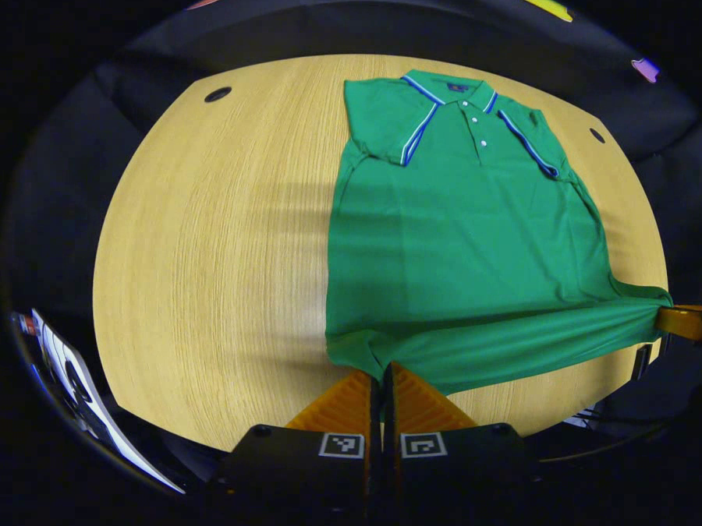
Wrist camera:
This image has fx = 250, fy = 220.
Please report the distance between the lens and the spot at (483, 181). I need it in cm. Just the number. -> 22.5
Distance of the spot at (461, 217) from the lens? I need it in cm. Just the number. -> 21.9
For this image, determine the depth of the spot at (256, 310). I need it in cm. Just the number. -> 20.9
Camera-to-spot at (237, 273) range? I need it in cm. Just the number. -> 21.6
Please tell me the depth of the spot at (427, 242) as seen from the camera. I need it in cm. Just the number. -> 21.4
